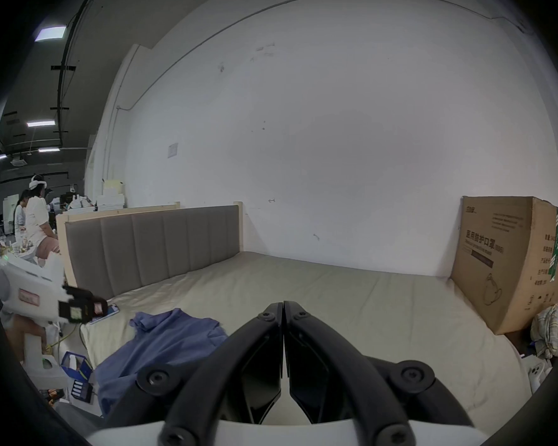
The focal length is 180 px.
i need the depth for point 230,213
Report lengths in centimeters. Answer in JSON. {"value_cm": 124.9}
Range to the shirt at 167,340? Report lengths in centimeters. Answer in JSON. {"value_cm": 38.8}
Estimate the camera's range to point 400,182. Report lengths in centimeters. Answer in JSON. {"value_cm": 85.8}
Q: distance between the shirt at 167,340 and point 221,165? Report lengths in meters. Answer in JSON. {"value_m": 1.363}
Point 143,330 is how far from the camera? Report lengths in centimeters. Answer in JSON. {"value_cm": 39.8}
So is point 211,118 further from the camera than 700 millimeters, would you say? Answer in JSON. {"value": true}
